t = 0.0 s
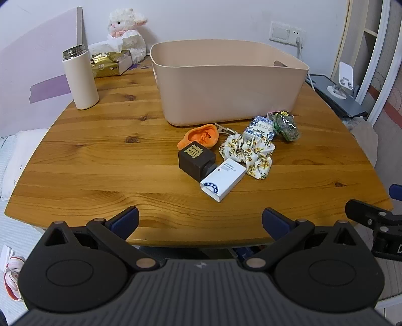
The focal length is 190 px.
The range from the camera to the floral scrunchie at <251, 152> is 25.3 centimetres.
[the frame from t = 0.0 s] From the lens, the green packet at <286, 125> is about 29.3 centimetres away.
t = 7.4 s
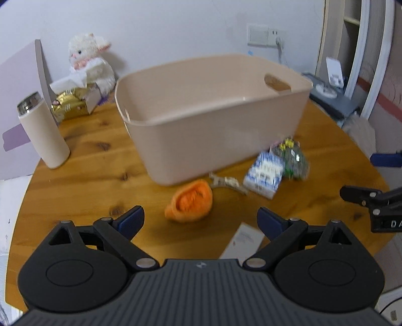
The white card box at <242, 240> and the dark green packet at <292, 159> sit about 13.7 centimetres from each other.
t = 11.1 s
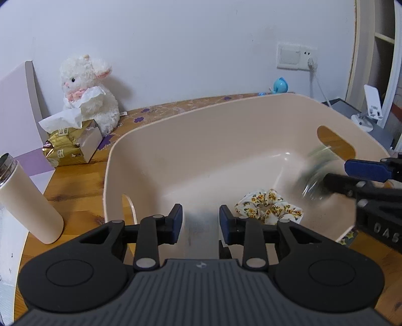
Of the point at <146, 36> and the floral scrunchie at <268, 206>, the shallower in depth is the floral scrunchie at <268, 206>.
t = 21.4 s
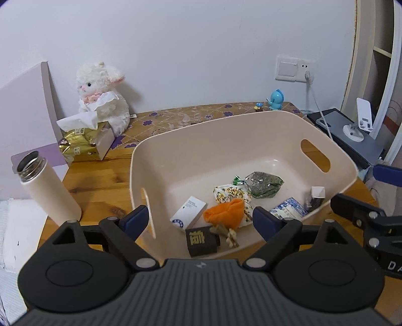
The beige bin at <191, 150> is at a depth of 31.5 centimetres.
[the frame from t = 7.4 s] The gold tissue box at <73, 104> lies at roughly 40.9 centimetres from the camera.
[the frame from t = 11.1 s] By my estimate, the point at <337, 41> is 44.5 centimetres from the camera.
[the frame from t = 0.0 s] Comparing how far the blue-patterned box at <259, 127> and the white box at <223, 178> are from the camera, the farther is the blue-patterned box.
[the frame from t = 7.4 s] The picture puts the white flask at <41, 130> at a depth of 24.2 centimetres.
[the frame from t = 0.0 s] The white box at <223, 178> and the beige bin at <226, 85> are 14.0 centimetres apart.
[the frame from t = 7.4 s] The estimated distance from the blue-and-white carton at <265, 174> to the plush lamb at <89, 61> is 56.2 centimetres.
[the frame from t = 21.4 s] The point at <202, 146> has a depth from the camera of 31.8 centimetres.
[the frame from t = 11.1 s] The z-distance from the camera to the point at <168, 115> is 48.4 centimetres.
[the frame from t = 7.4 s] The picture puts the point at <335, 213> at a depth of 21.5 centimetres.
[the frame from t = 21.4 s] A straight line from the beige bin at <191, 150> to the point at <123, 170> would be 18.2 centimetres long.
